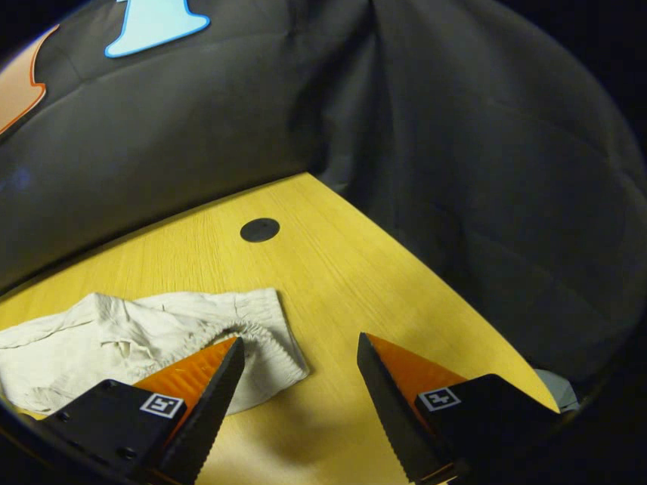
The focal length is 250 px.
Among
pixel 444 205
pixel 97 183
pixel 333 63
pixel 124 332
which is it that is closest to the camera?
pixel 124 332

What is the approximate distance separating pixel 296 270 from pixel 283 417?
0.542 ft

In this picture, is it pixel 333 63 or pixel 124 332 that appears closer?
pixel 124 332

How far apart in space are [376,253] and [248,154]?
267mm

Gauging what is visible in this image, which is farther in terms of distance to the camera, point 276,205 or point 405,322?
point 276,205

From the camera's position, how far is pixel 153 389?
0.07m

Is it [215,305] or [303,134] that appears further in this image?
[303,134]

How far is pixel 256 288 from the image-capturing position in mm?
231

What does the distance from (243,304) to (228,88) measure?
12.99 inches

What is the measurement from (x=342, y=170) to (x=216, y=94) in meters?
0.28

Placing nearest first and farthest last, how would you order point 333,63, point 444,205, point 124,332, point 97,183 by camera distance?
point 124,332 → point 97,183 → point 333,63 → point 444,205

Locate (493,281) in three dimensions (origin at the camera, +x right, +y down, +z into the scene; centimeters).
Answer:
(32.2, 8.1, 36.6)

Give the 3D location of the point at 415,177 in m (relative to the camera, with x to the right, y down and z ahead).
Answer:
(0.179, -0.140, 0.426)

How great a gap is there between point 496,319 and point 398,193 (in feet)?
1.19

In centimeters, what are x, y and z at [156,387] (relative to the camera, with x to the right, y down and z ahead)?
(-7.0, 7.4, 6.8)

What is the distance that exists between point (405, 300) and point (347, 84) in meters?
0.40

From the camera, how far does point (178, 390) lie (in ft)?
0.23

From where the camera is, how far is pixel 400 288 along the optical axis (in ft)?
0.75

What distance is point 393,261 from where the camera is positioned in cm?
25.9

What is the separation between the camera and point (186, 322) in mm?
184

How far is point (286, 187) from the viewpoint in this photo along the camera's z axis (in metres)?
0.40

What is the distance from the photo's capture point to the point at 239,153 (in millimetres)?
346

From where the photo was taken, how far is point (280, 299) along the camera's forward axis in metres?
0.22
